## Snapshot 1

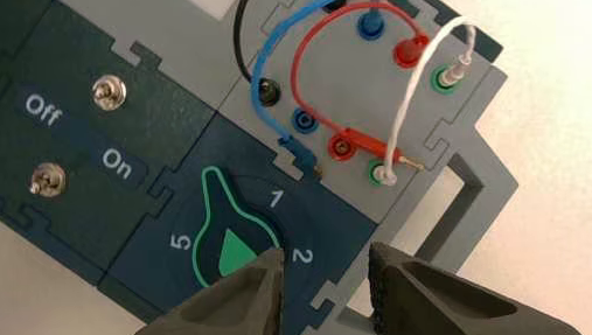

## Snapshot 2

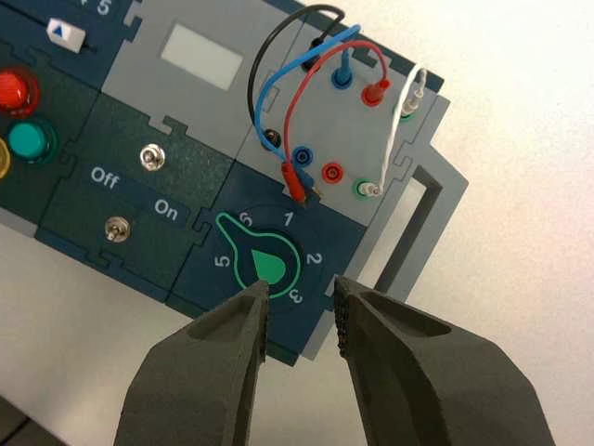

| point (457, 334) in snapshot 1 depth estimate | 3 inches |
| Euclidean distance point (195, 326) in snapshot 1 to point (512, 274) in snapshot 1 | 12 inches |
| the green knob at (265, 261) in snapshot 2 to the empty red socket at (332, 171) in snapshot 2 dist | 3 inches |
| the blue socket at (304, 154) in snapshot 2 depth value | 10 inches |
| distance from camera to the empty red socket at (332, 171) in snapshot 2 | 10 inches |
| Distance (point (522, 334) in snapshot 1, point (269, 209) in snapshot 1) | 7 inches |
